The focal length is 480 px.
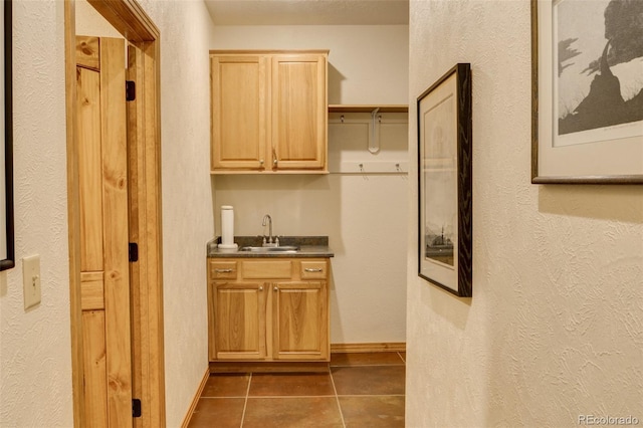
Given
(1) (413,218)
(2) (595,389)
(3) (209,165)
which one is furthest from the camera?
(3) (209,165)

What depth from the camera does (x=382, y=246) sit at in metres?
4.33

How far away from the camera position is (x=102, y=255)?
2227 millimetres

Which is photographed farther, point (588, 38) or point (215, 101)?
point (215, 101)

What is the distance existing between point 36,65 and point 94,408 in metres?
1.72

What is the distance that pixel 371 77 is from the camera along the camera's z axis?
14.0 feet

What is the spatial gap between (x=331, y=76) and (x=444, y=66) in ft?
8.61

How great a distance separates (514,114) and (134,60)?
1787mm

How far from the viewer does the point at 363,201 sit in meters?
4.32

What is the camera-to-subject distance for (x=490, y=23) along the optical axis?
4.33 ft

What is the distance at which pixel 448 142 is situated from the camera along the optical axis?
162 centimetres

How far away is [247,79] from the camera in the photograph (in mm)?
3918

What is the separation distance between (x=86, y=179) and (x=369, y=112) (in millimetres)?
2618

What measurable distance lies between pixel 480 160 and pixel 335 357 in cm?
314

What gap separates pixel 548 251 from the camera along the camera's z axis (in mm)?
1031

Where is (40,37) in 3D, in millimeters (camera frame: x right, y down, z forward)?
(-707, -444, 1196)

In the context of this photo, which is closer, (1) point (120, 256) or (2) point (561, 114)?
(2) point (561, 114)

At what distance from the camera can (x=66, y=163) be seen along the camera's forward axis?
1344 mm

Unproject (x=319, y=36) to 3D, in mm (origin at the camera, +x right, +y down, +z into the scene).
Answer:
(-13, -1576, 4223)

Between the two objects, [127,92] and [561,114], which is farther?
[127,92]

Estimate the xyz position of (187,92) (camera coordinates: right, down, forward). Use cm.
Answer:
(-86, -77, 303)

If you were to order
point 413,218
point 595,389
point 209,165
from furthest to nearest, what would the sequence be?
point 209,165 → point 413,218 → point 595,389

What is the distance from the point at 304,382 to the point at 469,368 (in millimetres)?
2357
